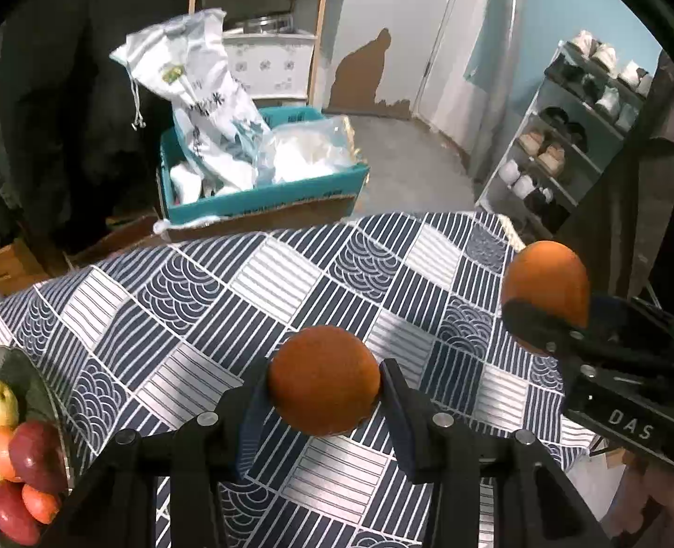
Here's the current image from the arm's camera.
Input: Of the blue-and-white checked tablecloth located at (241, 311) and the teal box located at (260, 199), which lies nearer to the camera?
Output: In this photo, of the blue-and-white checked tablecloth located at (241, 311) and the teal box located at (260, 199), the one closer to the camera is the blue-and-white checked tablecloth.
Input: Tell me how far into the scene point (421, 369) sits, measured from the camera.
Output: The camera depth at point (421, 369) is 28.6 centimetres.
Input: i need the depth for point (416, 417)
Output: Along the camera's viewing axis, point (416, 417) is 7.6 centimetres out.
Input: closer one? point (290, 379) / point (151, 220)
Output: Measured from the camera, the closer of point (290, 379) and point (151, 220) is point (290, 379).
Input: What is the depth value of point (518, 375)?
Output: Judging by eye, point (518, 375) is 29.4 centimetres from the camera.
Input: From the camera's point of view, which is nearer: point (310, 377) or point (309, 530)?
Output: Between point (310, 377) and point (309, 530), the one more in the foreground is point (310, 377).
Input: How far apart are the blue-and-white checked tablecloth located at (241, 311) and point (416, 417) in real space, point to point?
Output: Point (416, 417) lies at a distance from the blue-and-white checked tablecloth located at (241, 311) of about 23.1 centimetres.
